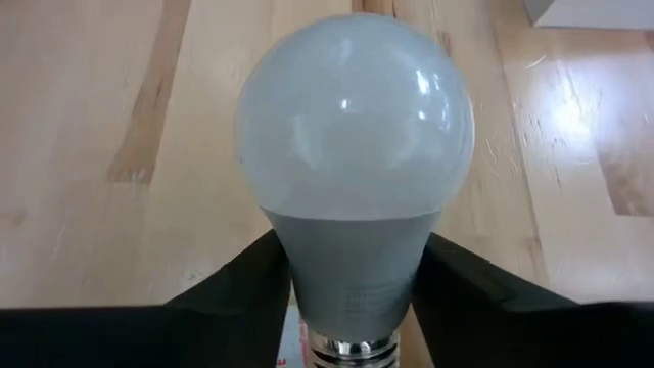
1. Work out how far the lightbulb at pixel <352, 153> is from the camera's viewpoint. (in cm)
6.7 centimetres
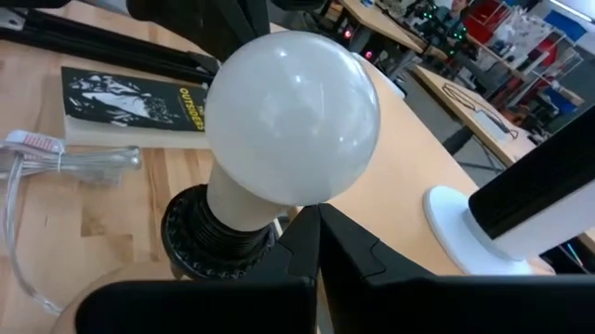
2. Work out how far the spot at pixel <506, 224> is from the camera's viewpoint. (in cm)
58.6 centimetres
